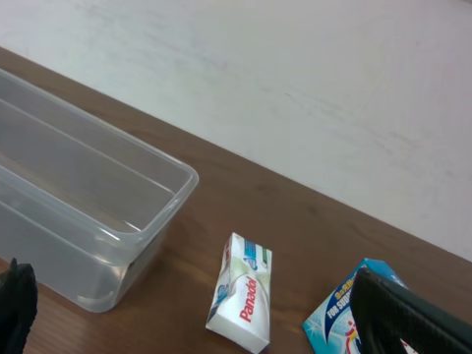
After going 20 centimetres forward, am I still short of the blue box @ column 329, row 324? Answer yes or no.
no

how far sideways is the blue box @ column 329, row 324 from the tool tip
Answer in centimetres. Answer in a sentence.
The sideways correction needed to align the end effector with the blue box @ column 329, row 324 is 12.3 centimetres right.

